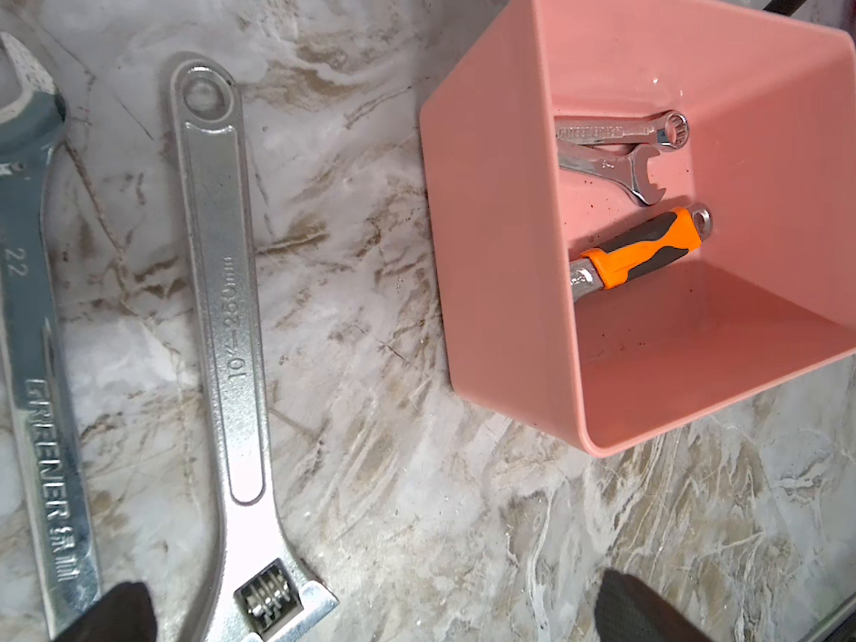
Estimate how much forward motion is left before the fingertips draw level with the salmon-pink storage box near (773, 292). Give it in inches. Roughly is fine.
8 inches

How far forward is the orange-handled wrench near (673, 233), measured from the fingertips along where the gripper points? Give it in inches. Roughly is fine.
9 inches

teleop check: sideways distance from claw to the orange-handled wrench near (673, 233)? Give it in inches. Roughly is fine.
right by 7 inches

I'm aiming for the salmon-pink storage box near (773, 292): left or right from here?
right

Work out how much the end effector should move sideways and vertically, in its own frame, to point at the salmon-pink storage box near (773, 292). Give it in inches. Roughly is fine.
right by 9 inches, then down by 1 inch

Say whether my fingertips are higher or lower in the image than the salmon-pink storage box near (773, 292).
lower

